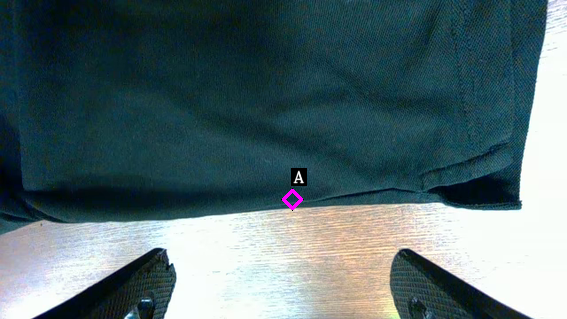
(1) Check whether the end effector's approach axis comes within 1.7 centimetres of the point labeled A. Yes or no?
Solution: no
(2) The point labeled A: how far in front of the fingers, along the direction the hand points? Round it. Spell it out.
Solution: eight centimetres
